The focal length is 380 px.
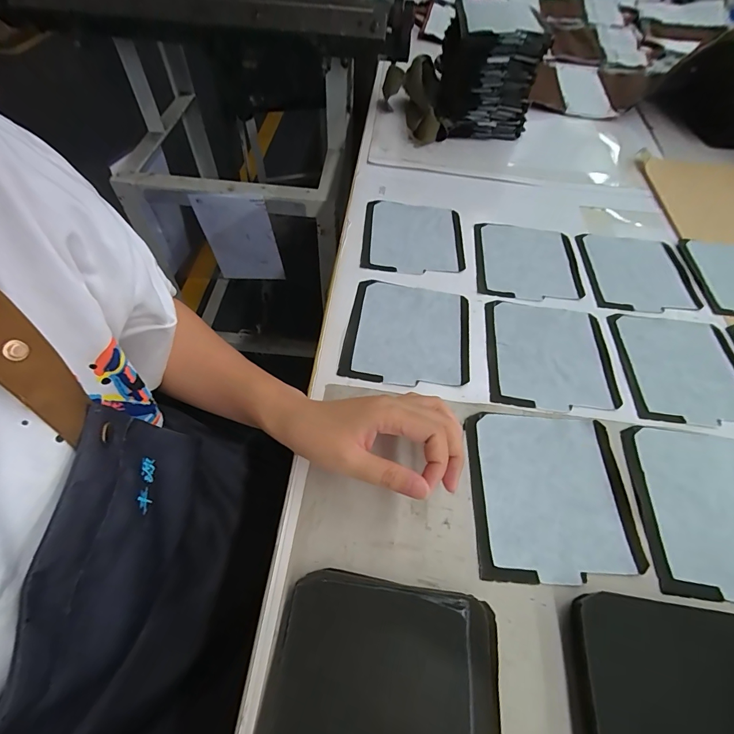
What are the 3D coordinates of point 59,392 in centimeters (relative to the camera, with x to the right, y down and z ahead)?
(-17.0, 1.4, 21.1)

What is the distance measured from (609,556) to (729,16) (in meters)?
1.703

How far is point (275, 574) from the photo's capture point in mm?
273

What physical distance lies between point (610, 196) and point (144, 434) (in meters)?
0.659

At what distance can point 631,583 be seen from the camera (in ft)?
0.911

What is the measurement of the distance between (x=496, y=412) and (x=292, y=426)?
189 mm

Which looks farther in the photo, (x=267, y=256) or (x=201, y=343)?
(x=267, y=256)

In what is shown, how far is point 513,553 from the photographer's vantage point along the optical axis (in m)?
0.287

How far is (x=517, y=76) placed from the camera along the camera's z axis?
550mm

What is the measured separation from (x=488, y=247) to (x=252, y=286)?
2.694 feet

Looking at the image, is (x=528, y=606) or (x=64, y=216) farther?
(x=528, y=606)

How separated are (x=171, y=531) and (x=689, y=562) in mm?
403

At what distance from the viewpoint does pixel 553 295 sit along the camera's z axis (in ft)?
1.448

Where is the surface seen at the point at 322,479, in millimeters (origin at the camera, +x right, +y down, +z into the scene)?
(-36, 92, 310)

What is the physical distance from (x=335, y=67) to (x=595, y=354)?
0.626m

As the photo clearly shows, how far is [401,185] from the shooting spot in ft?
1.781

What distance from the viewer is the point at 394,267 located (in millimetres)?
452

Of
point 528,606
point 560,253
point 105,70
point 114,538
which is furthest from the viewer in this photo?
point 105,70

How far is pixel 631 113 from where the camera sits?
0.696 metres

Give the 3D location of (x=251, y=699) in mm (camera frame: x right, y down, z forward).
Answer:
(-71, 204, 233)

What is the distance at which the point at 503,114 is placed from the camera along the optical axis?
596 mm

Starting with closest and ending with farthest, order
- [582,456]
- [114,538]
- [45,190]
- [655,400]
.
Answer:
[45,190] < [114,538] < [582,456] < [655,400]

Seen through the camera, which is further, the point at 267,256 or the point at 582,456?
the point at 267,256
